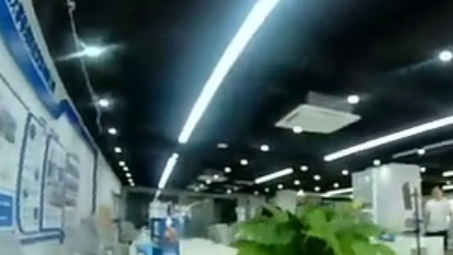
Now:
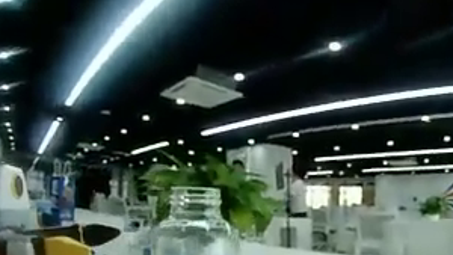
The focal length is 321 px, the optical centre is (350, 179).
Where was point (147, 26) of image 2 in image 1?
[247, 59]
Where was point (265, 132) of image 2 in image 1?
[388, 151]
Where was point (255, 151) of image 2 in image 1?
[381, 172]
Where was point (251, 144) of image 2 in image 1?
[377, 164]
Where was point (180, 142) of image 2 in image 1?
[304, 168]
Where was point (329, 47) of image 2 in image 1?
[435, 57]
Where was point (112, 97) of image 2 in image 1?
[226, 130]
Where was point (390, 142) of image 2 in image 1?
out of view
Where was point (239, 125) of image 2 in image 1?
[361, 148]
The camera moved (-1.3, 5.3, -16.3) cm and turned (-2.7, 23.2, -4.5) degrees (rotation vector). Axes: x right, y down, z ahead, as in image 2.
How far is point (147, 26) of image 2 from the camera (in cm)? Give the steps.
Same point in image 1: (247, 59)
Lens distortion: too large to triangulate
Estimated depth ≈ 268.5 cm
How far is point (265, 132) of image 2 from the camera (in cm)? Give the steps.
Same point in image 1: (388, 151)
Lens distortion: small
Without the rotation = (388, 151) rotated by (2.7, -23.2, 4.5) degrees = (258, 132)
Parallax in x = 258 - 265 = -7 px, too small to triangulate
Estimated depth ≈ 519.6 cm
